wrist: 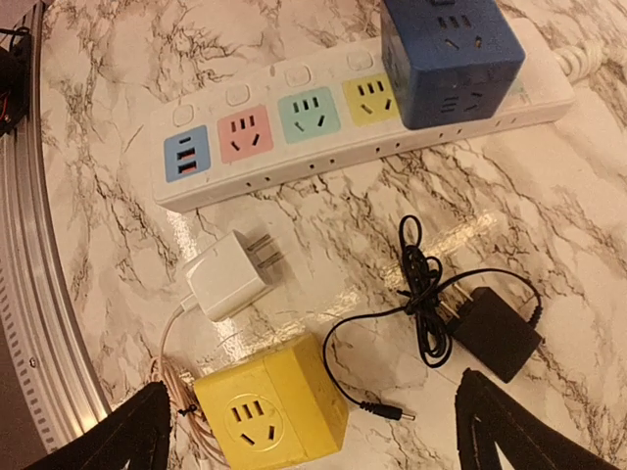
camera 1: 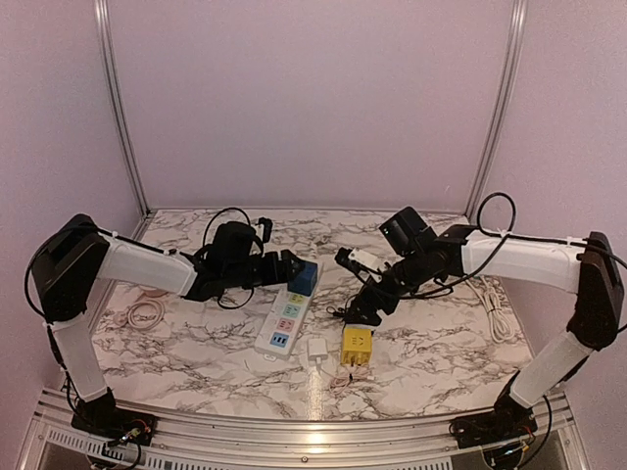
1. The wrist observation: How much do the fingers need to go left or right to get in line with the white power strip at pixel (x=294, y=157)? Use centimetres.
0.7 centimeters left
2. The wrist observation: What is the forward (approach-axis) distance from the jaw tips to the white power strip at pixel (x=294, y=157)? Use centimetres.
13.3 centimeters
